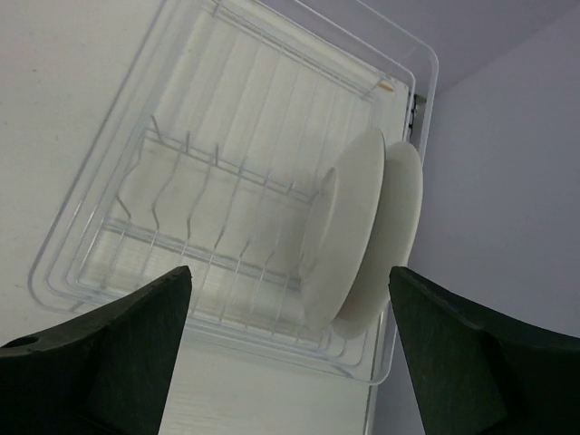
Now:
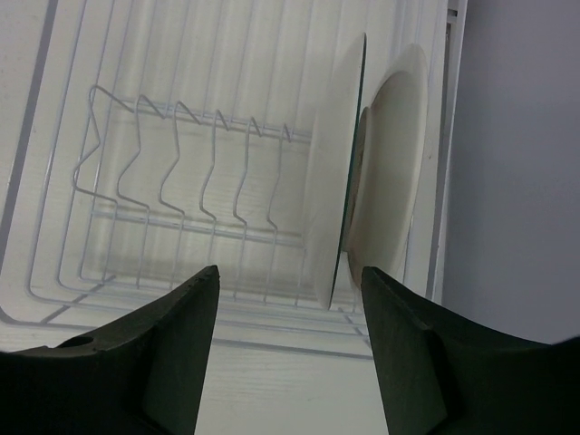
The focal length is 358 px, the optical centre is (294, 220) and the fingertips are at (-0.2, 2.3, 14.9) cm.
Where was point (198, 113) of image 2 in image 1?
[210, 156]
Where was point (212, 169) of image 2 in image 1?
[216, 204]
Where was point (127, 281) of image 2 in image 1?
[120, 294]
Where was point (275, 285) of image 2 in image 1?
[257, 317]
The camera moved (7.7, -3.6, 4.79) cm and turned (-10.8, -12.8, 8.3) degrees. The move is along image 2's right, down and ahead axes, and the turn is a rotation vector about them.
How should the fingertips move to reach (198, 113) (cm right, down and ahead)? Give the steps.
Same point in image 1: (210, 156)
Lens distortion: small
Without the rotation = (210, 156) rotated by (10.8, 12.8, -8.3) degrees = (276, 94)
Shift in x = 276 - 198 = 78 px
Pixels from centre = 276 - 294 = -18 px
Depth = (focal length × move right - pixels from centre × move ahead) / shift = (358 × 7.7 - (-18) × 4.79) / 78 = (2756.6 - (-86.22)) / 78 = 2842.82 / 78 = 36.4 cm
Right of the camera = (x - centre x) × depth / focal length = (198 - 294) × 36.4 / 358 = -9.8 cm
Down from the camera = (y - centre y) × depth / focal length = (113 - 220) × 36.4 / 358 = -10.9 cm
From the fingertips = (right, down, depth) - fingertips = (-9.8, -10.9, 36.4) - (-0.2, 2.3, 14.9) = (-9.6, -13.2, 21.5) cm
If I closed now, would that point be between the fingertips? no
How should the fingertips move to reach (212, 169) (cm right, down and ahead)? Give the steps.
Same point in image 1: (216, 204)
Lens distortion: small
Without the rotation = (216, 204) rotated by (10.8, 12.8, -8.3) degrees = (290, 142)
Shift in x = 290 - 212 = 78 px
Pixels from centre = 290 - 294 = -4 px
Depth = (focal length × move right - pixels from centre × move ahead) / shift = (358 × 7.7 - (-4) × 4.79) / 78 = (2756.6 - (-19.16)) / 78 = 2775.76 / 78 = 35.6 cm
Right of the camera = (x - centre x) × depth / focal length = (212 - 294) × 35.6 / 358 = -8.2 cm
Down from the camera = (y - centre y) × depth / focal length = (169 - 220) × 35.6 / 358 = -5.1 cm
From the fingertips = (right, down, depth) - fingertips = (-8.2, -5.1, 35.6) - (-0.2, 2.3, 14.9) = (-8.0, -7.4, 20.7) cm
If I closed now, would that point be between the fingertips? no
